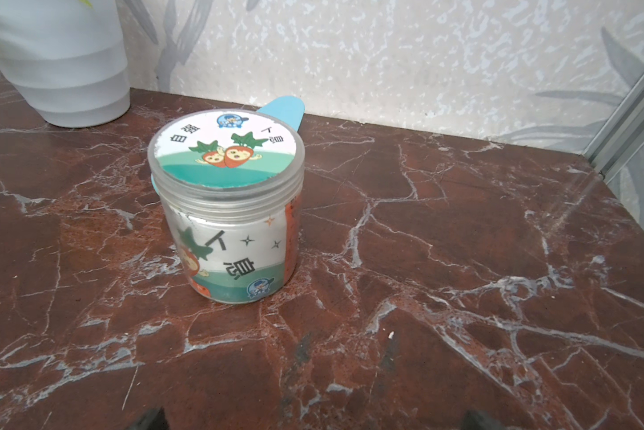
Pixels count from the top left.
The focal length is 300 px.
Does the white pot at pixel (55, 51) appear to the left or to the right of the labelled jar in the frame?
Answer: left
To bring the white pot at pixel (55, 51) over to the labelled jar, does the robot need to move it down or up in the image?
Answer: down
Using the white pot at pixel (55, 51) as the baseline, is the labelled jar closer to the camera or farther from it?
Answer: closer
